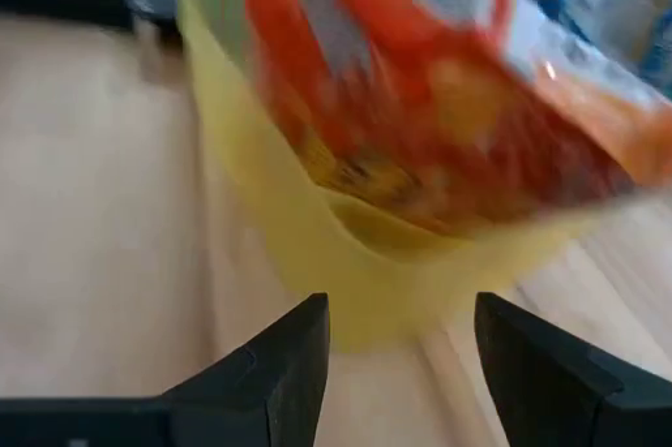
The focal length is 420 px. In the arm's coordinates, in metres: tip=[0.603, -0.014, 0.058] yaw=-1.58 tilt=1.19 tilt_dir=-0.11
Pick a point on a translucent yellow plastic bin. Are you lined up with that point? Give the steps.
Translucent yellow plastic bin: pixel (401, 297)
Going straight down, the gripper lands at: (357, 407)
Error right in the picture: about 0.018 m
Error up in the picture: about 0.050 m
Picture right, in the arm's axes = (cos(yaw), sin(yaw)) = (cos(-1.58), sin(-1.58)) = (-0.009, -1.000)
Picture up, in the arm's axes = (-sin(yaw), cos(yaw)) = (1.000, -0.009)
Move = error right * picture right + error up * picture up = 0.018 * (-0.009, -1.000) + 0.050 * (1.000, -0.009) = (0.050, -0.018) m
New position = tip + move = (0.603, -0.014) + (0.050, -0.018) = (0.653, -0.032) m
Length of the move = sqrt(0.050^2 + (-0.018)^2) = 0.053 m
Lined up (within 0.02 m)? 0.053 >= 0.02, so no
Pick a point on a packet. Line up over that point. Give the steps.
Packet: pixel (456, 115)
Going straight down, the gripper lands at: (357, 407)
Error right in the picture: about 0.003 m
Error up in the picture: about 0.032 m
Picture right, in the arm's axes = (cos(yaw), sin(yaw)) = (cos(-1.58), sin(-1.58)) = (-0.009, -1.000)
Picture up, in the arm's axes = (-sin(yaw), cos(yaw)) = (1.000, -0.009)
Move = error right * picture right + error up * picture up = 0.003 * (-0.009, -1.000) + 0.032 * (1.000, -0.009) = (0.032, -0.003) m
New position = tip + move = (0.603, -0.014) + (0.032, -0.003) = (0.635, -0.017) m
Length of the move = sqrt(0.032^2 + (-0.003)^2) = 0.032 m
Lined up to begin with (within 0.02 m)? 0.032 >= 0.02, so no
